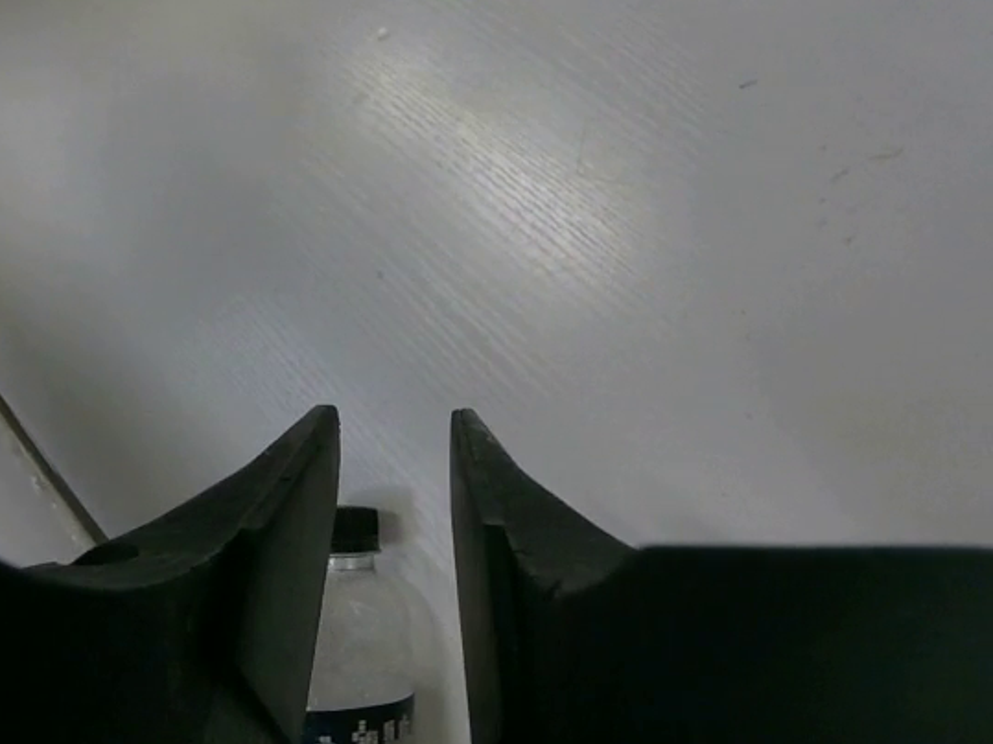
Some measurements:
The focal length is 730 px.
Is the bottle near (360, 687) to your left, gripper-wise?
yes
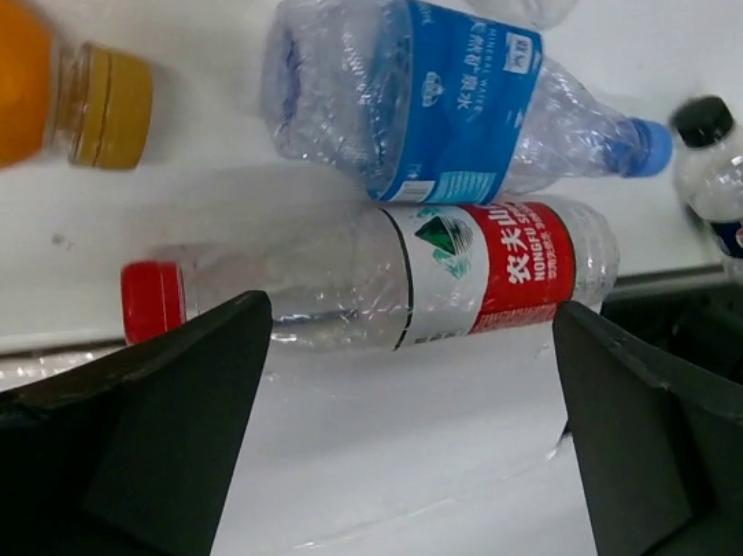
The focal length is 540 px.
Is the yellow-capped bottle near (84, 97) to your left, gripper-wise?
yes
